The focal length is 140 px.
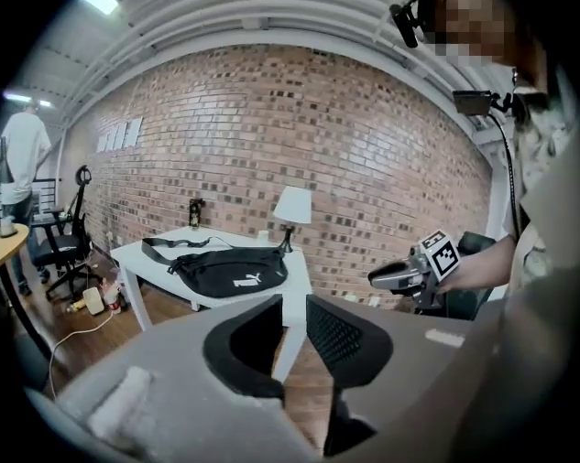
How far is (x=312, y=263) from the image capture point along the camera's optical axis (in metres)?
0.94

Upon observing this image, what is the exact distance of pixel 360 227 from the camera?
35.18 inches

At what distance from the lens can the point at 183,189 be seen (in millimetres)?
826

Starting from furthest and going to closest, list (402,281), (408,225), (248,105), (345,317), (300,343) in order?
(408,225), (248,105), (300,343), (402,281), (345,317)

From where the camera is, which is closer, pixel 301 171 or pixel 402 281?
pixel 402 281

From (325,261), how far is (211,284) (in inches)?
30.24

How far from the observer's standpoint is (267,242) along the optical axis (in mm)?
787

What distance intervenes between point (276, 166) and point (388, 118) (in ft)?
3.08

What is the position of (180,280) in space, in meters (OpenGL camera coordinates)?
(-0.326, -0.148, -0.340)

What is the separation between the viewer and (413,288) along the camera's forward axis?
22.7 cm

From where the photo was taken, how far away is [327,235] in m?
0.90

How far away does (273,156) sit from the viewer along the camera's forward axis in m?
0.79

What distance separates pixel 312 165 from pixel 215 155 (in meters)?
0.64

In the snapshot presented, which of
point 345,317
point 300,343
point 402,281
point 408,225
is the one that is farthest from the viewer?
point 408,225

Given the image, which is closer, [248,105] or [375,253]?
[248,105]

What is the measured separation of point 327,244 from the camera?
917mm

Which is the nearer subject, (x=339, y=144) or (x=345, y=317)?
(x=345, y=317)

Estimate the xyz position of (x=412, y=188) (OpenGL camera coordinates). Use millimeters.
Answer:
(950, 328, -833)

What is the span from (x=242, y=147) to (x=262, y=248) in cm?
64.9

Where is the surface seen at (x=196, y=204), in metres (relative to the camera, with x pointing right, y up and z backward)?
(-0.592, 0.170, -0.771)

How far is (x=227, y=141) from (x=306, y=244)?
0.87 metres

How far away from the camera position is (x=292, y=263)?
660mm

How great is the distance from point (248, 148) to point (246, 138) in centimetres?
7.2
